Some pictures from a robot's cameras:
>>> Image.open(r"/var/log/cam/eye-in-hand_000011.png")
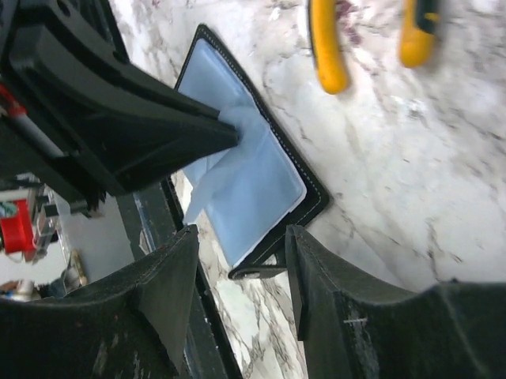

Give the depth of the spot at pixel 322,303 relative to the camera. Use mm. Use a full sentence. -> The depth at the spot at pixel 322,303 is 76mm.
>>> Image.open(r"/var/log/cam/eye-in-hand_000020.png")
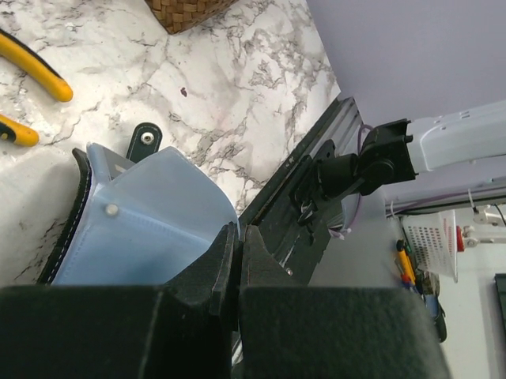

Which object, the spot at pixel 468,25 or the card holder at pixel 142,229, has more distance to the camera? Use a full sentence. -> Of the spot at pixel 468,25 and the card holder at pixel 142,229, the one farther from the camera is the spot at pixel 468,25.
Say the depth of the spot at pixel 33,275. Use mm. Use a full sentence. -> Seen from the camera, the spot at pixel 33,275 lies at a depth of 182mm.
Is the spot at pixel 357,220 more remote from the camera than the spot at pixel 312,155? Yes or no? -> Yes
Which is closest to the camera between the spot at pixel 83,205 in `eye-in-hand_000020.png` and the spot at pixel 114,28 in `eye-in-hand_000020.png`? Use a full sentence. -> The nearer to the camera, of the spot at pixel 83,205 in `eye-in-hand_000020.png` and the spot at pixel 114,28 in `eye-in-hand_000020.png`, is the spot at pixel 83,205 in `eye-in-hand_000020.png`.
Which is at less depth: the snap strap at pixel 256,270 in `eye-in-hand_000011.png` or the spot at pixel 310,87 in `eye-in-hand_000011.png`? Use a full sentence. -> Of the snap strap at pixel 256,270 in `eye-in-hand_000011.png` and the spot at pixel 310,87 in `eye-in-hand_000011.png`, the shallower in depth is the spot at pixel 310,87 in `eye-in-hand_000011.png`.
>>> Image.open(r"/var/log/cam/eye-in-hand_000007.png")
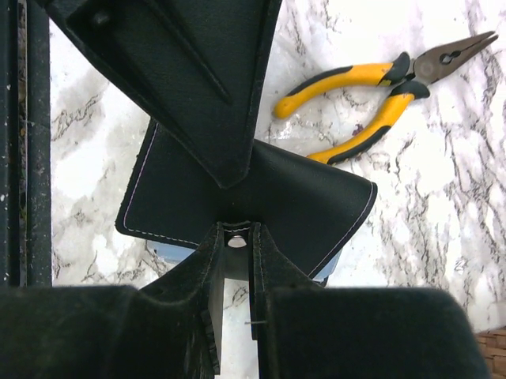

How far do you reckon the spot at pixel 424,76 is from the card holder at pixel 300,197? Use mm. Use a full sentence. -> A straight line from the spot at pixel 424,76 to the card holder at pixel 300,197 would be 136mm long.
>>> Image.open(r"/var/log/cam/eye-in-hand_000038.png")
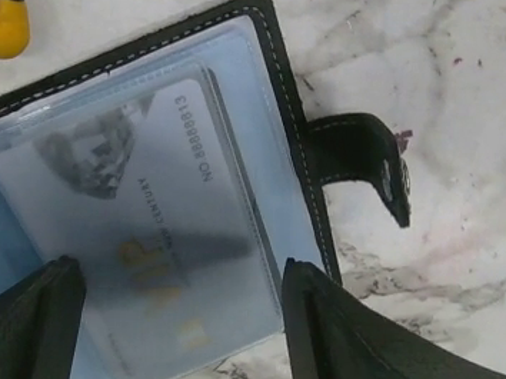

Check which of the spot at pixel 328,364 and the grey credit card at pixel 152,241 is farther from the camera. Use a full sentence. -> Given the spot at pixel 328,364 and the grey credit card at pixel 152,241, the farther one from the lens is the grey credit card at pixel 152,241.
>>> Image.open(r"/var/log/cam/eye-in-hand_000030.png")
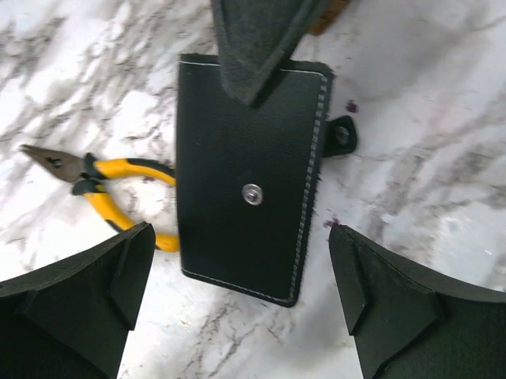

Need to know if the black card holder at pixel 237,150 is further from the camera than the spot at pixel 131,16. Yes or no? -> No
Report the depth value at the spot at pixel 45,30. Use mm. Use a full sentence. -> The distance from the camera to the spot at pixel 45,30 is 270mm.
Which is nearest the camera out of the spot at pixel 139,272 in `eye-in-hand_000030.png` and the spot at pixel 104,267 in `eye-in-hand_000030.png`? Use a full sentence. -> Comparing the spot at pixel 139,272 in `eye-in-hand_000030.png` with the spot at pixel 104,267 in `eye-in-hand_000030.png`, the nearer to the camera is the spot at pixel 104,267 in `eye-in-hand_000030.png`.
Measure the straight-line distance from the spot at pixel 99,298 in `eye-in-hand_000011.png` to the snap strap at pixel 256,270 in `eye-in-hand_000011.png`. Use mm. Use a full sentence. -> The distance of the spot at pixel 99,298 in `eye-in-hand_000011.png` from the snap strap at pixel 256,270 in `eye-in-hand_000011.png` is about 136mm.
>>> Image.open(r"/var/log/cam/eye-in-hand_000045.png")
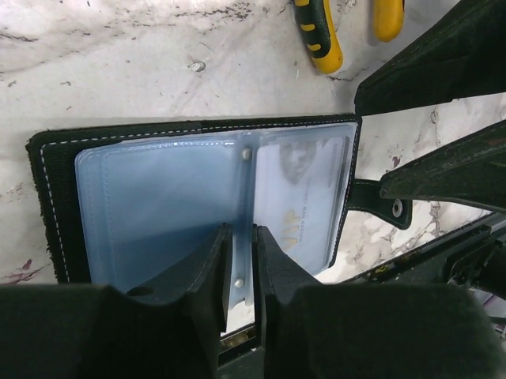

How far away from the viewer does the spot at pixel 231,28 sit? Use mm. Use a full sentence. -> Relative to the camera, the spot at pixel 231,28 sits at a depth of 121mm.
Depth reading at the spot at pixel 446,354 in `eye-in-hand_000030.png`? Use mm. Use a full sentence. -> The camera sees the spot at pixel 446,354 in `eye-in-hand_000030.png` at a depth of 63mm.
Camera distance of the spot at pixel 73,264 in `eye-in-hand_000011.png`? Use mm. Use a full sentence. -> The spot at pixel 73,264 in `eye-in-hand_000011.png` sits 612mm from the camera.
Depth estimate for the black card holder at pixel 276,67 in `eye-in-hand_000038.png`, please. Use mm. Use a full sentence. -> Along the camera's viewing axis, the black card holder at pixel 276,67 in `eye-in-hand_000038.png` is 152mm out.
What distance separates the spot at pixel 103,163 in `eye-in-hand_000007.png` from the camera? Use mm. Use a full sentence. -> Judging by eye, the spot at pixel 103,163 in `eye-in-hand_000007.png` is 206mm from the camera.
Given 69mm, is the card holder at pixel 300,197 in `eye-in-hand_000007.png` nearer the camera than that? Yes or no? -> No
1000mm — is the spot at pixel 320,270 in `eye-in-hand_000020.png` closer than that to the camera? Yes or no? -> Yes
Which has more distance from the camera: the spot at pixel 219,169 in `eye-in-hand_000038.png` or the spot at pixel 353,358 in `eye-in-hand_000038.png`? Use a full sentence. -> Of the spot at pixel 353,358 in `eye-in-hand_000038.png` and the spot at pixel 219,169 in `eye-in-hand_000038.png`, the more remote from the camera is the spot at pixel 219,169 in `eye-in-hand_000038.png`.
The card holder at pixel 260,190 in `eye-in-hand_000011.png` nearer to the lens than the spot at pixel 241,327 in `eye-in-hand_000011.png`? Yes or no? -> Yes
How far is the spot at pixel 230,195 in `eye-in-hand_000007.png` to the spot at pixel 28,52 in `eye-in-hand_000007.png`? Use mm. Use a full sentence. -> The spot at pixel 230,195 in `eye-in-hand_000007.png` and the spot at pixel 28,52 in `eye-in-hand_000007.png` sit about 191mm from each other.
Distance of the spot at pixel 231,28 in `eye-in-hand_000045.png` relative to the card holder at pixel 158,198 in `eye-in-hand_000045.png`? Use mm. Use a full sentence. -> The actual distance between the card holder at pixel 158,198 in `eye-in-hand_000045.png` and the spot at pixel 231,28 in `eye-in-hand_000045.png` is close to 73mm.
